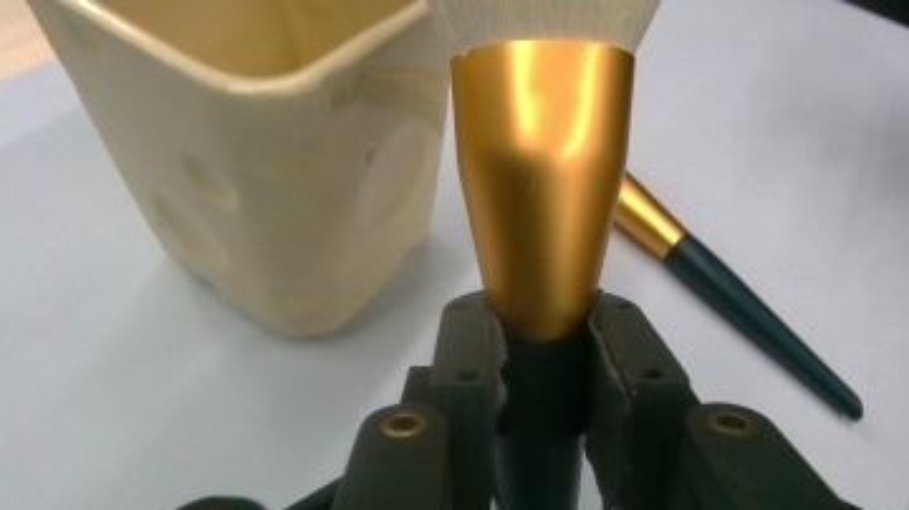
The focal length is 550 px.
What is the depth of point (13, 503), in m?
0.15
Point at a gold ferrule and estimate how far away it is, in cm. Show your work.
Location: (541, 92)
Edge pixels: (542, 41), (542, 339)
Span in pixels = 339 - 41 = 298 px
Real span: about 4.1 cm
Distance = focal length * real span / span in pixels = 550 * 4.1 / 298 = 7.6 cm
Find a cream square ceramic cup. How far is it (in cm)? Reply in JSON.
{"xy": [266, 102], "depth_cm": 10.8}
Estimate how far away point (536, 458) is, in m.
0.09
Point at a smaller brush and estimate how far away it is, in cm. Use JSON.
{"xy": [647, 220], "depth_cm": 24.1}
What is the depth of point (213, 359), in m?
0.19
